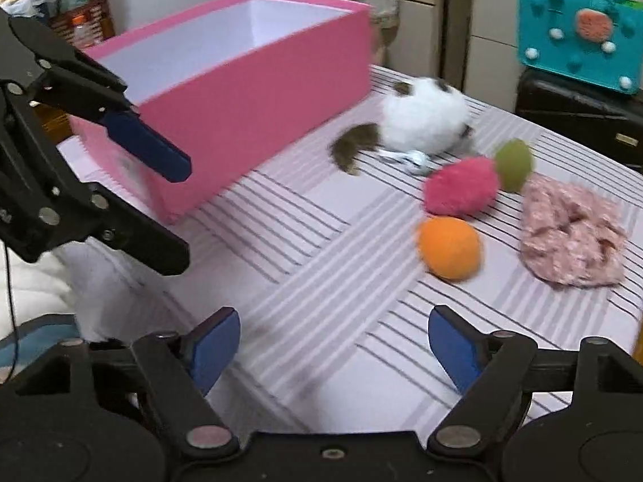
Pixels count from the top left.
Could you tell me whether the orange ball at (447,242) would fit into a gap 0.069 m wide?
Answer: Yes.
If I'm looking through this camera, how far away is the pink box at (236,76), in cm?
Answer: ~31.1 cm.
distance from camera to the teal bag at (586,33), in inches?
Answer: ~27.1 in.
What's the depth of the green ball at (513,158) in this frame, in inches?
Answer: ~12.7 in.
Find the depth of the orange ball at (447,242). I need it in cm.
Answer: ~26.4 cm.
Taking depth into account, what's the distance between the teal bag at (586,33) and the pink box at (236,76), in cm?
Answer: ~75.6 cm.
